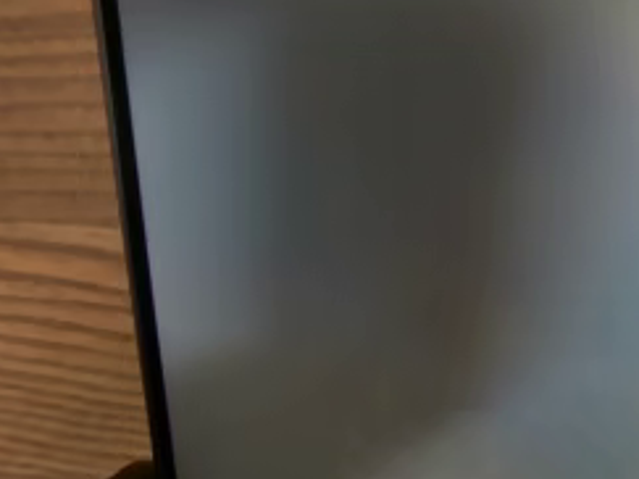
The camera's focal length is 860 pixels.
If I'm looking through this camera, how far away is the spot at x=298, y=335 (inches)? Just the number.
3.2

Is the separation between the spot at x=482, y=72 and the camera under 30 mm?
No.

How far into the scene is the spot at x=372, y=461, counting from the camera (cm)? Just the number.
8.3

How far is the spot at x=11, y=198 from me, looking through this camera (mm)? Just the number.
255

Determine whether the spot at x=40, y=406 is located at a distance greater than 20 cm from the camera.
Yes.

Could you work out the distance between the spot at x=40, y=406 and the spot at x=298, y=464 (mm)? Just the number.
196

